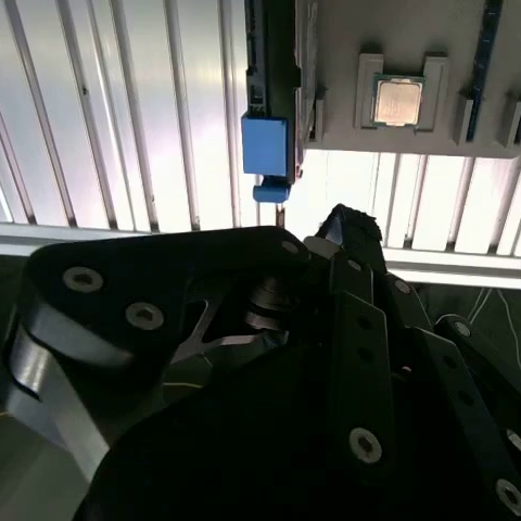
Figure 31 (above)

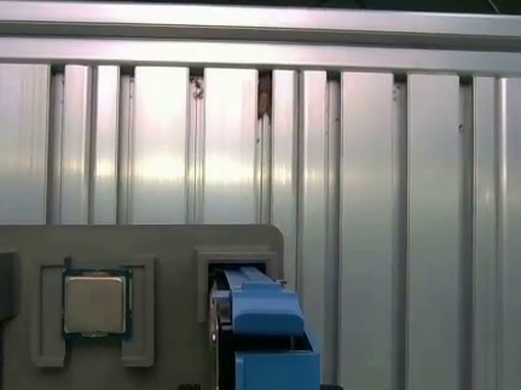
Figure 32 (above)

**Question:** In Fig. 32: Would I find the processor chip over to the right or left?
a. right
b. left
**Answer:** b

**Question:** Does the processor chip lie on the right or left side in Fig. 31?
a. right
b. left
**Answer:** a

